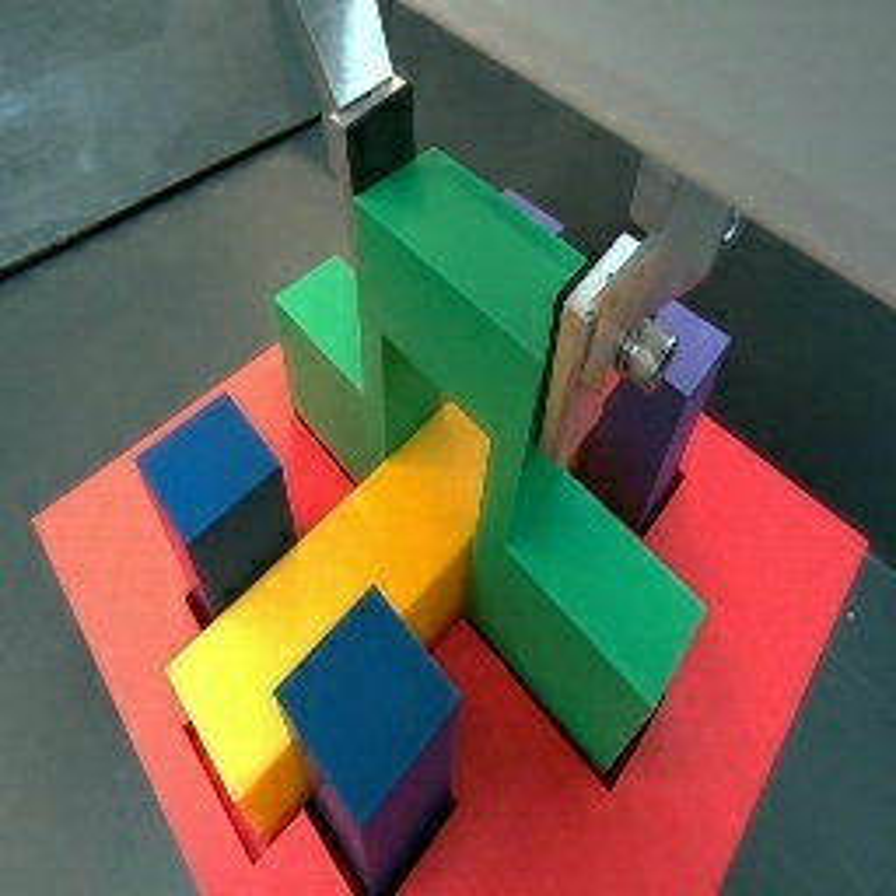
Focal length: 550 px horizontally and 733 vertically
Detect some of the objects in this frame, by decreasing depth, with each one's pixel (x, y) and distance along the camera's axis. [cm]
purple block: [512, 197]; 22.3 cm
red board: [771, 565]; 20.4 cm
purple block: [631, 456]; 19.8 cm
yellow block: [407, 530]; 17.5 cm
blue block: [215, 484]; 14.9 cm
blue block: [372, 715]; 11.9 cm

